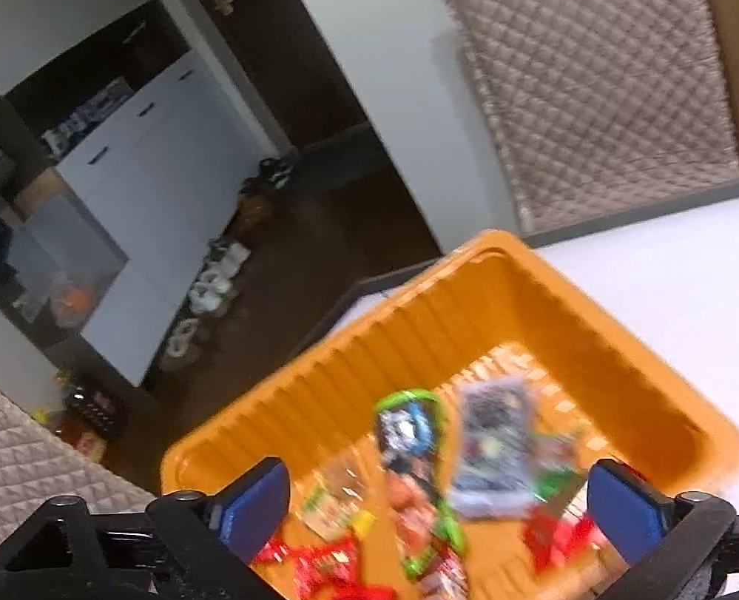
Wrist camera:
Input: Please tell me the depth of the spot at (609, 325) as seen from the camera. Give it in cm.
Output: Around 24.4 centimetres
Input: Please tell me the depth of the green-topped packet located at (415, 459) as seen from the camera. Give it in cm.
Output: Around 30.1 centimetres
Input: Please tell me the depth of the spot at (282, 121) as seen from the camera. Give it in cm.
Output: Around 304.8 centimetres
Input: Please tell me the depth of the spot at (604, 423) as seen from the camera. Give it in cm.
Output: Around 26.6 centimetres
